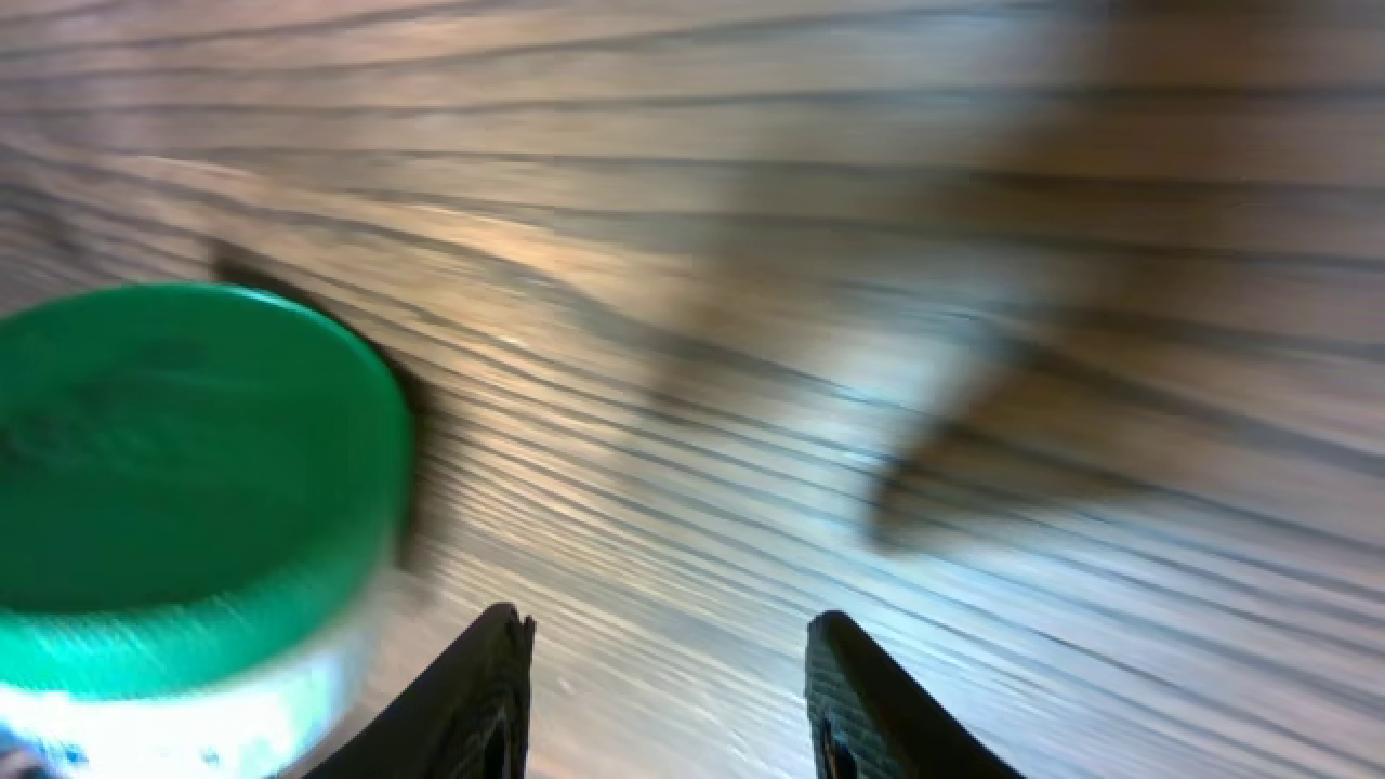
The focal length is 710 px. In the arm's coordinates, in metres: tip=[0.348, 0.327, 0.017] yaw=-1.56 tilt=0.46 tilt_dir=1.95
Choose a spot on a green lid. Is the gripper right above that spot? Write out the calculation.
Green lid: at (204, 418)
Where the gripper would land: (748, 529)
Error right in the picture ≈ -0.078 m
Error up in the picture ≈ 0.018 m
Picture right, in the arm's axes = (cos(yaw), sin(yaw)) = (cos(-1.56), sin(-1.56)) = (0.011, -1.000)
Picture up, in the arm's axes = (-sin(yaw), cos(yaw)) = (1.000, 0.011)
Move = error right × picture right + error up × picture up = -0.078 × (0.011, -1.000) + 0.018 × (1.000, 0.011) = (0.017, 0.078) m
Goal = tip + move = (0.348, 0.327) + (0.017, 0.078) = (0.365, 0.405) m
Length of the move = √(0.017² + 0.078²) = 0.080 m
Lined up (within 0.02 m)? 0.080 ≥ 0.02, so no
